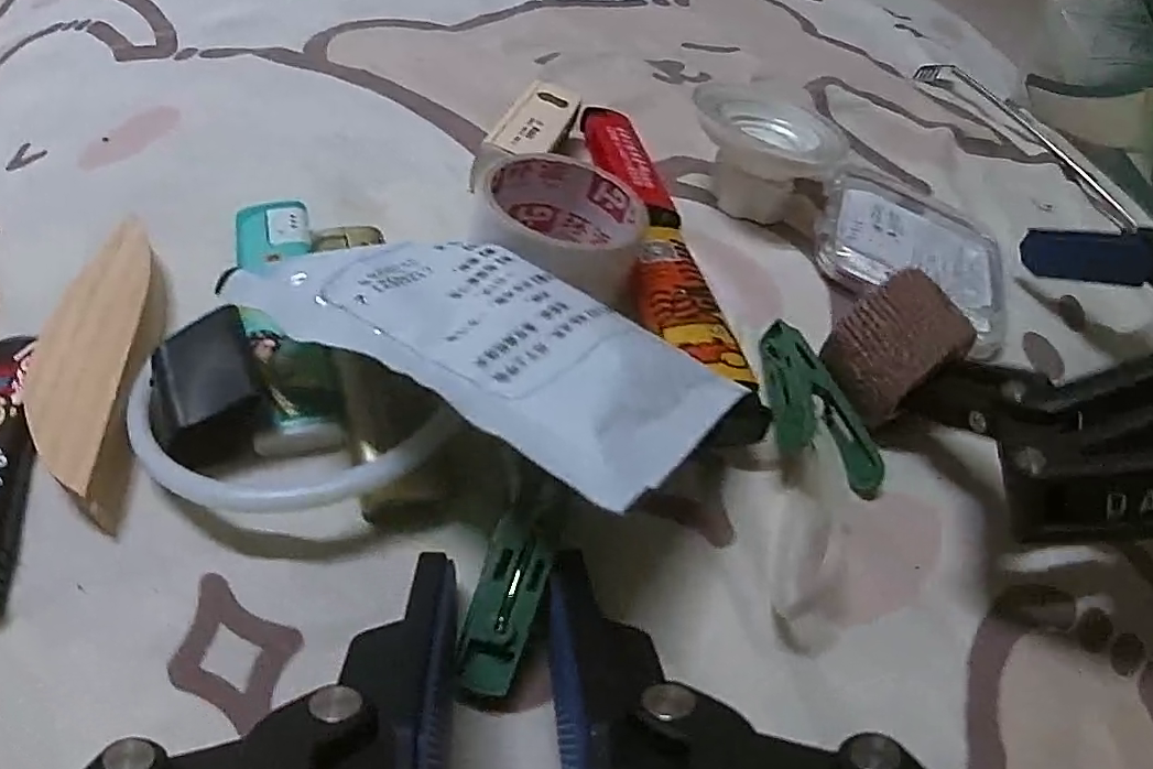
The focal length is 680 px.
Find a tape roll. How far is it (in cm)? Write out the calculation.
Pixel: (565, 215)
Endpoints: (479, 178), (637, 253)
Size in pixels = sqrt((637 - 479)^2 + (253 - 178)^2) = 175 px
Physical size ≈ 4.2 cm
Depth = focal length * physical size / size in pixels = 680 * 4.2 / 175 = 16.3 cm
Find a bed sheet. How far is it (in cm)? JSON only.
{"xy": [333, 51], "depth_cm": 27.9}
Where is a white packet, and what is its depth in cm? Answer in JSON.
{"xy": [529, 359], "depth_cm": 11.8}
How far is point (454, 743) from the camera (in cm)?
10.8
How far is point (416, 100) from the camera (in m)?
0.25
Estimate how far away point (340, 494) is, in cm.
12.3
